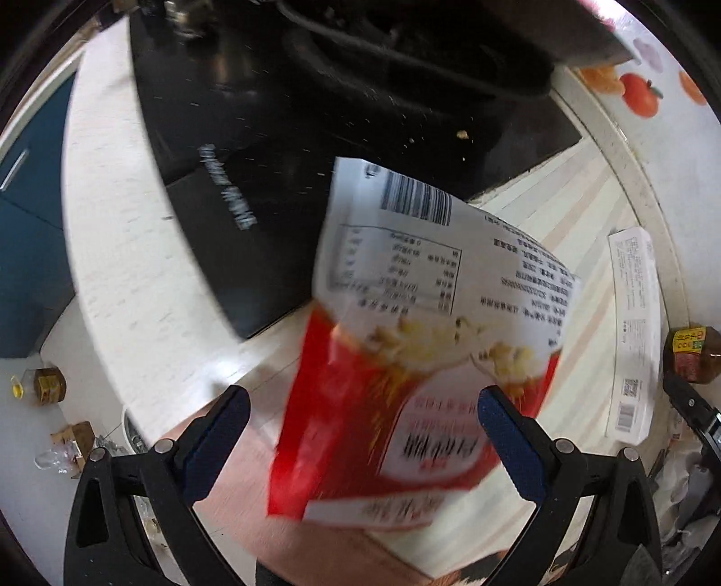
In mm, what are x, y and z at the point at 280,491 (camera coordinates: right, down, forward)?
(-39, 87, 105)

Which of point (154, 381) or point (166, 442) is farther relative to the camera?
point (154, 381)

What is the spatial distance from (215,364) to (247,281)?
4.7cm

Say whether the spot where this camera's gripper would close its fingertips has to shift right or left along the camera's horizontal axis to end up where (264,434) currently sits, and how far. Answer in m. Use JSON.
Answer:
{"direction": "left", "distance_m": 0.050}

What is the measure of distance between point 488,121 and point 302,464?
26.2 cm

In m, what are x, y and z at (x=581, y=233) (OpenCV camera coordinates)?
(0.195, -0.065, 0.182)

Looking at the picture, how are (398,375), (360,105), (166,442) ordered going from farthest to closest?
1. (360,105)
2. (398,375)
3. (166,442)

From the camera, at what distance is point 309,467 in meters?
0.10

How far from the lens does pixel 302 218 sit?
5.46 inches

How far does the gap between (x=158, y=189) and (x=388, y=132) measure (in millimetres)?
153

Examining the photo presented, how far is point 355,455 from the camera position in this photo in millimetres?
105

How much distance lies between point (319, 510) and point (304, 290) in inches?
4.41

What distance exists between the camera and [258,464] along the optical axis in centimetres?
12.1

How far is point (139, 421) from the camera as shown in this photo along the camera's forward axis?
10.9 centimetres

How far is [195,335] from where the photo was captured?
126mm

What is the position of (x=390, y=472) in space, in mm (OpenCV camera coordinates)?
(13, 76, 109)

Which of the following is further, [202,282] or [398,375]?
[202,282]

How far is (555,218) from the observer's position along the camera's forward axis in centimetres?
17.5

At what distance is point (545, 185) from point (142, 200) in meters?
0.30

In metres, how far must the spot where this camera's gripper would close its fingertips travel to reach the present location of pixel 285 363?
0.04

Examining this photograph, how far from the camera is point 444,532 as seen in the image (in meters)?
0.13

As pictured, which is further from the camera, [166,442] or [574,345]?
[574,345]

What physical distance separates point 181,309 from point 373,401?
0.360ft

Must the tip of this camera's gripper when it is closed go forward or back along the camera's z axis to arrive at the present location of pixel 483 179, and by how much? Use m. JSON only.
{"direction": "forward", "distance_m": 0.031}

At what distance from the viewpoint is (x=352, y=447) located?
0.343 feet

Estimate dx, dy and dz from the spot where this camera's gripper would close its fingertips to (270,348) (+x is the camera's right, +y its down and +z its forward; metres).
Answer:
(-0.046, -0.013, 0.000)

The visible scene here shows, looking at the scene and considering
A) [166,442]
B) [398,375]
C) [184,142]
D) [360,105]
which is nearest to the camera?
[166,442]
